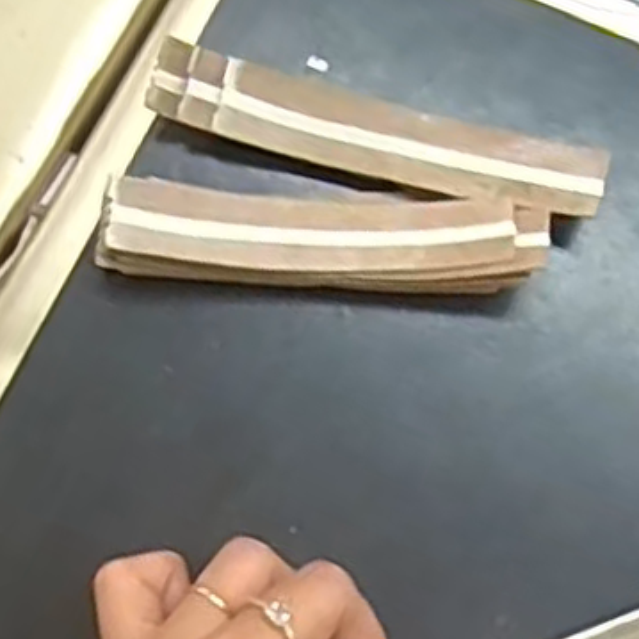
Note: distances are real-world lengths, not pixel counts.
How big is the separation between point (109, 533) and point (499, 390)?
0.413ft

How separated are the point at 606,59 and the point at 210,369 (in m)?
0.164

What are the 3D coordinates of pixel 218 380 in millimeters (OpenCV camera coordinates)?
(-31, 19, 339)

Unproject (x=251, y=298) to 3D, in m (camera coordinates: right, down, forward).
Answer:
(-0.021, -0.007, 0.341)

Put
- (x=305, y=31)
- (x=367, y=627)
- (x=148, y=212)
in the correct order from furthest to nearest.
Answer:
1. (x=305, y=31)
2. (x=148, y=212)
3. (x=367, y=627)

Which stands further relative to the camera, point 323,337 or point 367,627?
point 323,337

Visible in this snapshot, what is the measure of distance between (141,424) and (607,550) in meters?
0.147

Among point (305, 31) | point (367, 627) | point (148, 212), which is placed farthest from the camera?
point (305, 31)

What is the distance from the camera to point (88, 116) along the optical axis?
38.5 centimetres

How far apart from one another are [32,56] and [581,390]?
22.0 centimetres

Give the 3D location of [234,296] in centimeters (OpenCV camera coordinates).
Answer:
(-2.7, -0.7, 34.2)

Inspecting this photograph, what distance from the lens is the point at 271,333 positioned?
34.0 centimetres

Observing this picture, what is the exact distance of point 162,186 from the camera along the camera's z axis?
32.8 centimetres

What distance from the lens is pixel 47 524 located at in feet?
1.087

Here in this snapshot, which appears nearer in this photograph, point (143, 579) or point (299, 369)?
point (143, 579)

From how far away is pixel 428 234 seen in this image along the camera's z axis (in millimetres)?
329

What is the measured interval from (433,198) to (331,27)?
72 millimetres

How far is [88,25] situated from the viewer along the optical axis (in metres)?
0.389

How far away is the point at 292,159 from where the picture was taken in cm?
34.7

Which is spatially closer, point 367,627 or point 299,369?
point 367,627

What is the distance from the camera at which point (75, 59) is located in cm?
38.6

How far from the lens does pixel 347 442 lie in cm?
33.4
